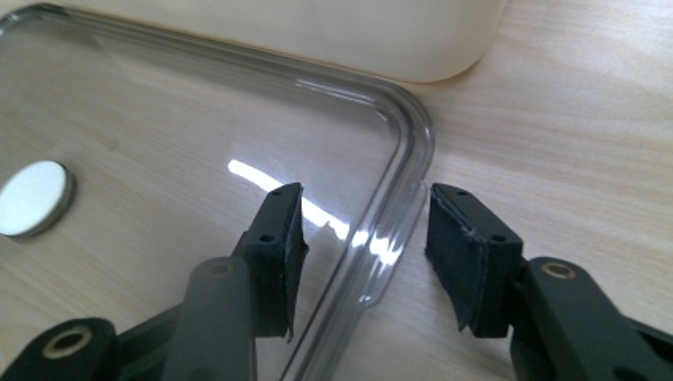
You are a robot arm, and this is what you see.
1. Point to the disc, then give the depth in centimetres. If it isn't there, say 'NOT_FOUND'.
(30, 197), 14.8 cm
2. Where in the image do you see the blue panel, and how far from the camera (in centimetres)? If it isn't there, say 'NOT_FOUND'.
NOT_FOUND
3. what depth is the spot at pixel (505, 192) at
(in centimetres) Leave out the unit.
11.3
